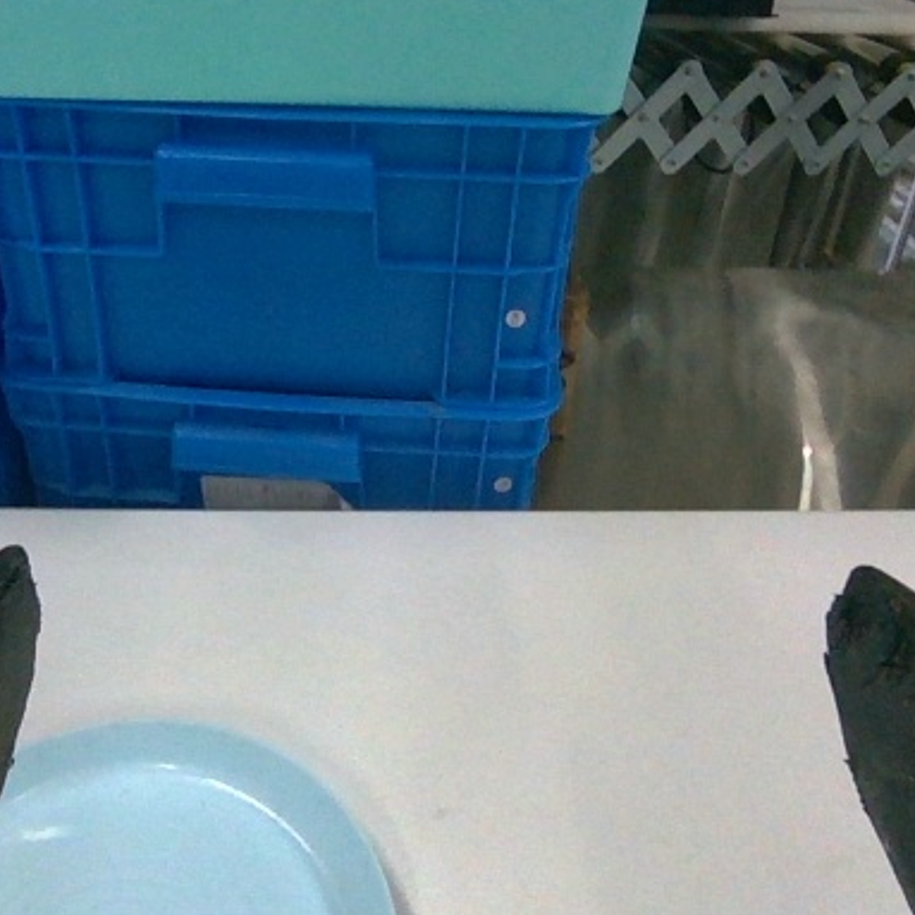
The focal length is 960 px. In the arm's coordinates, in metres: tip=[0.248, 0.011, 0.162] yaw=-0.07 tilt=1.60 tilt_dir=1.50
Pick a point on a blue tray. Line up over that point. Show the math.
Blue tray: pixel (173, 839)
Going straight down, the gripper lands: below the image
Offset right in the image ≈ -0.072 m
Offset up in the image ≈ 0.144 m
Image right, in the arm's axes = (cos(yaw), sin(yaw)) = (cos(-0.07), sin(-0.07)) = (0.998, -0.070)
Image up, in the arm's axes = (-sin(yaw), cos(yaw)) = (0.070, 0.998)
Move = offset right · image right + offset up · image up = -0.072 · (0.998, -0.070) + 0.144 · (0.070, 0.998) = (-0.062, 0.149) m
New position = tip + move = (0.248, 0.011) + (-0.062, 0.149) = (0.186, 0.160) m
Distance to move = √((-0.062)² + 0.149²) = 0.161 m
Already lined up (within 0.02 m)? 0.161 ≥ 0.02, so no
